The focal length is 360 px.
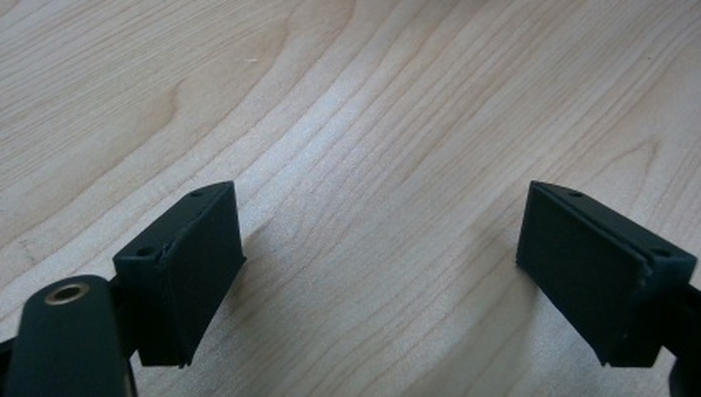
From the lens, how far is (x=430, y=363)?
9.0 cm

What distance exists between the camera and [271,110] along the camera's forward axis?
0.125m

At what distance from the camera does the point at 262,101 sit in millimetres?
127

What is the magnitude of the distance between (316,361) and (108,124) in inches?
4.15

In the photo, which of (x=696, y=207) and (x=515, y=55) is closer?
(x=696, y=207)

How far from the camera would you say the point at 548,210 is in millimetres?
79

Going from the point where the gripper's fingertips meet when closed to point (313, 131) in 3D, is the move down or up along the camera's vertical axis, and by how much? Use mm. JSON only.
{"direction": "up", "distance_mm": 30}

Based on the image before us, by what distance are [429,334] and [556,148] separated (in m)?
0.075

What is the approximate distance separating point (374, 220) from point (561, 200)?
0.049 metres

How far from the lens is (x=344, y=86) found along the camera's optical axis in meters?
0.130

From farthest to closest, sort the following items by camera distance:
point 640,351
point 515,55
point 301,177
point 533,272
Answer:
point 515,55 > point 301,177 > point 533,272 > point 640,351

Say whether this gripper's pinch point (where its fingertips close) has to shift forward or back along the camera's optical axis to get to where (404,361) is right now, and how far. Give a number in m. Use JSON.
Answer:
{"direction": "back", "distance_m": 0.023}

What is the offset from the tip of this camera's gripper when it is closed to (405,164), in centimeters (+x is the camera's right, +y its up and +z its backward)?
(0.8, 1.8, -0.2)

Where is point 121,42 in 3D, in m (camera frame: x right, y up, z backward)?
(-0.090, 0.062, -0.140)

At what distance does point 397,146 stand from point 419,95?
2.4 centimetres

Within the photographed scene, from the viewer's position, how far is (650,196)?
0.110m

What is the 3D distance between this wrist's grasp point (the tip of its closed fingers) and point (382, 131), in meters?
0.031

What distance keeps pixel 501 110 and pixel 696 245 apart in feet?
0.225

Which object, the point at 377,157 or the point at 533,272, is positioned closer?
the point at 533,272

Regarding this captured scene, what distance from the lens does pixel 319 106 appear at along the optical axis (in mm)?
126

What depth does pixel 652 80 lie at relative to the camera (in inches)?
5.16

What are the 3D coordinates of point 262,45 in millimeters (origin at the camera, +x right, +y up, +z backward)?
(-34, 59, -139)

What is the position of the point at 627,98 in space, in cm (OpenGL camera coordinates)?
(9.9, 3.6, -12.7)

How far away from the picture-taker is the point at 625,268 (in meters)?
0.059

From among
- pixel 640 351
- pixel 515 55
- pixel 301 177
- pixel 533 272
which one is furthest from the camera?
pixel 515 55

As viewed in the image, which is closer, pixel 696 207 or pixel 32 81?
pixel 696 207
